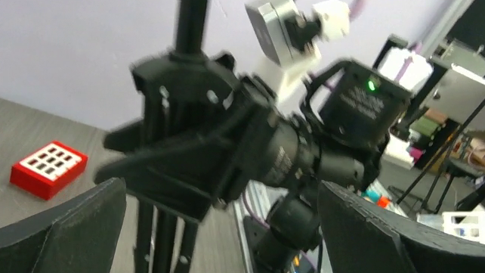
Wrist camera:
> To slide the white grid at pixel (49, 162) toward the centre of the photo, which side of it should I push, left or right?
1. left
2. right
1.
> Which direction in the picture, left or right, would the white grid travel if it were pushed directly away from the gripper?
1. left
2. right
1.
